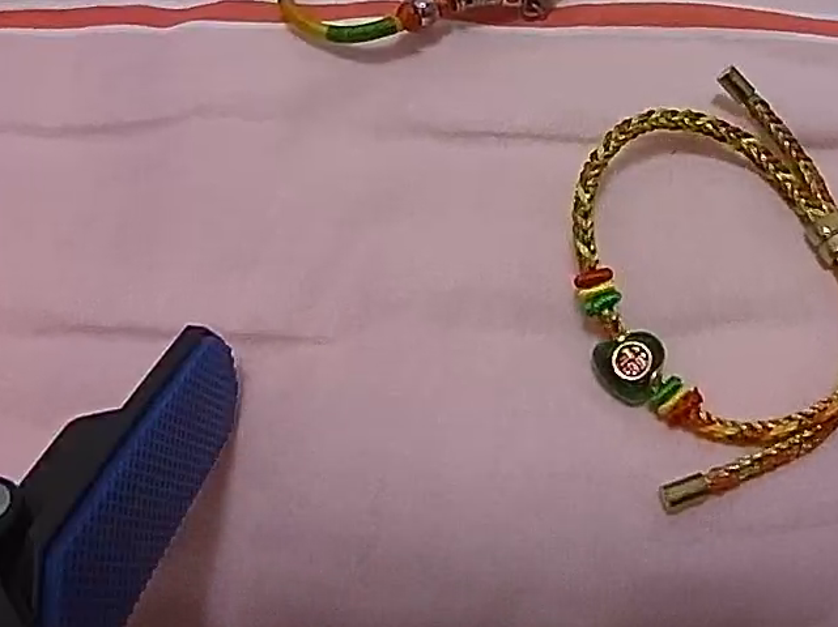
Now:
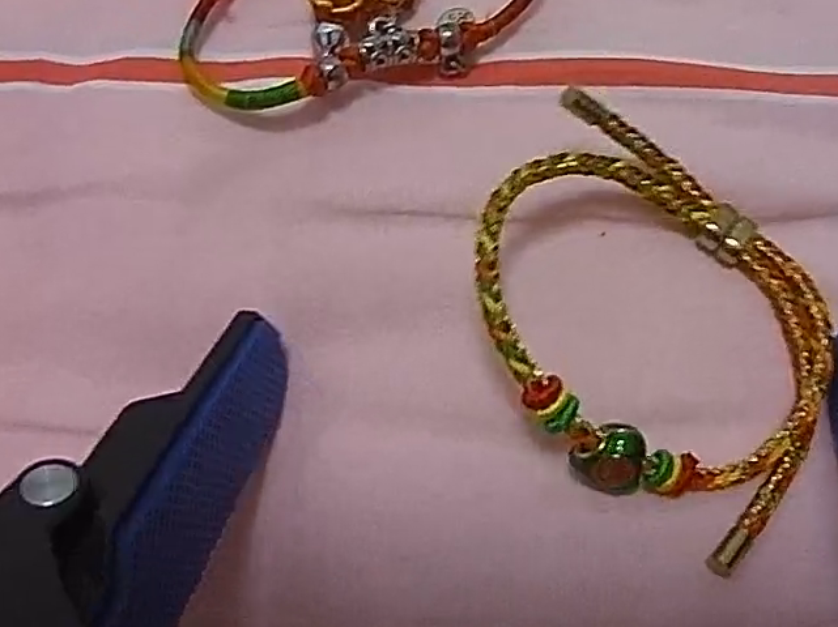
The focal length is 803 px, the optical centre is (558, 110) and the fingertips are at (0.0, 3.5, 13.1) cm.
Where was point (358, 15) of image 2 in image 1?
out of view
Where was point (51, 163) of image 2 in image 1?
[154, 95]
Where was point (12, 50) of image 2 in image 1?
out of view
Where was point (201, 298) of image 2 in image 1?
[305, 210]
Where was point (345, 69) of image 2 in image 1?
[437, 8]
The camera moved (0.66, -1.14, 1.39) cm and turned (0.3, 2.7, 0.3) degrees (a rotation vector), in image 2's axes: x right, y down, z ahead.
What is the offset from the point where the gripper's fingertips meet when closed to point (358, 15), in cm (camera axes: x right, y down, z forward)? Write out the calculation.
In image 1: out of view, so can't triangulate
Depth by eye ≈ 14.5 cm
Right of the camera = (x - centre x) · depth / focal length = (358 - 558) · 14.5 / 803 = -3.6 cm
Down from the camera = (y - centre y) · depth / focal length = (15 - 110) · 14.5 / 803 = -1.7 cm
Offset = (right, down, depth) - fingertips = (-3.6, -1.7, 14.5) - (0.0, 3.5, 13.1) = (-3.6, -5.2, 1.4) cm
Between the fingers? no
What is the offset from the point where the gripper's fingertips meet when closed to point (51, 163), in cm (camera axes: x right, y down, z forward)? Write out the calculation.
In image 1: (154, 95)
Lens distortion: too large to triangulate
Depth by eye ≈ 12.4 cm
Right of the camera ≈ -9.2 cm
Down from the camera ≈ 1.0 cm
Offset = (right, down, depth) - fingertips = (-9.2, 1.0, 12.4) - (0.0, 3.5, 13.1) = (-9.2, -2.5, -0.7) cm
Between the fingers? no
